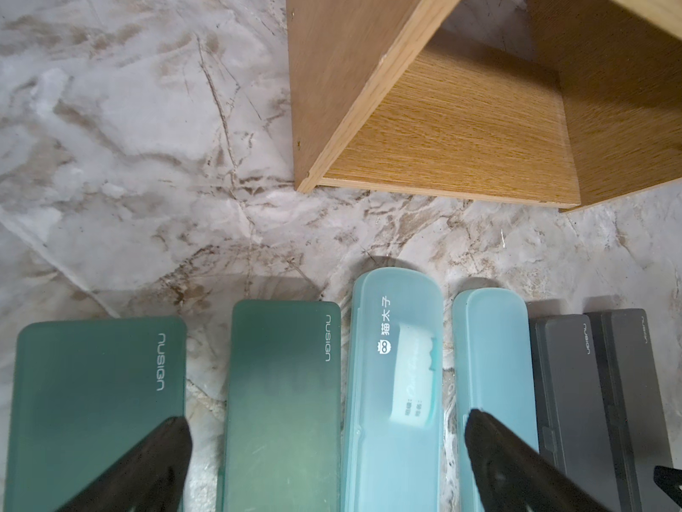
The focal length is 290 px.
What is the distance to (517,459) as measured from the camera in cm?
7.1

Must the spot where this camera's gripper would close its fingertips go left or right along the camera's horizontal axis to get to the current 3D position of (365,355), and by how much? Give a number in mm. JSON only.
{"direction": "right", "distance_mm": 21}

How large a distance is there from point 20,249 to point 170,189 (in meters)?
0.080

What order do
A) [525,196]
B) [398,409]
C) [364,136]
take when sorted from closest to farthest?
[398,409]
[364,136]
[525,196]

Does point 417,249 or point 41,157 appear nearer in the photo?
point 41,157

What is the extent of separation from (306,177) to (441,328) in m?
0.149

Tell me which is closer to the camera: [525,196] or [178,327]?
[178,327]

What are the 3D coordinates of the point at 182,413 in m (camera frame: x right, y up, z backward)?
(-0.084, -0.078, -0.146)

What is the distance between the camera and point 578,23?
319 mm

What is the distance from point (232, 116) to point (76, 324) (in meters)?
0.152

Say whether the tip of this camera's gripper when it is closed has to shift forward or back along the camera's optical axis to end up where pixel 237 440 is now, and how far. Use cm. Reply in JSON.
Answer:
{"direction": "forward", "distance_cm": 5.7}

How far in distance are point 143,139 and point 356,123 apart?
5.49 inches

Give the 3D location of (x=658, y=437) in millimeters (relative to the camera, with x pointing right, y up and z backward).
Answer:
(321, -172, -298)

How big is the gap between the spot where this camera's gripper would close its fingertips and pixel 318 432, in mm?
89

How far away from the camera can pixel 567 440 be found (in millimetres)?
256

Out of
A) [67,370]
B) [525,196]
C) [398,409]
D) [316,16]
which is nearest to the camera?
[67,370]

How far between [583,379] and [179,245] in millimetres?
363

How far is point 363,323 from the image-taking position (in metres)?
0.203

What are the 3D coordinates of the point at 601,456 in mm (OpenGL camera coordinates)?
(242, -175, -272)

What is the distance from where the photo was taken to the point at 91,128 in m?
0.170

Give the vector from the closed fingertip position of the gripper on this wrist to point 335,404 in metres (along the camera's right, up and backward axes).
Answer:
(0.000, -0.033, -0.083)

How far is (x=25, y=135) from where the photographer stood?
0.156 metres

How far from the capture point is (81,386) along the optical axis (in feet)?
0.420

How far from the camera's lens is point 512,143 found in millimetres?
291

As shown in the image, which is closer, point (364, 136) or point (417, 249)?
point (364, 136)

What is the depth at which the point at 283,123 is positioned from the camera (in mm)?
220

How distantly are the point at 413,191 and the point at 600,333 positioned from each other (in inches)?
9.35
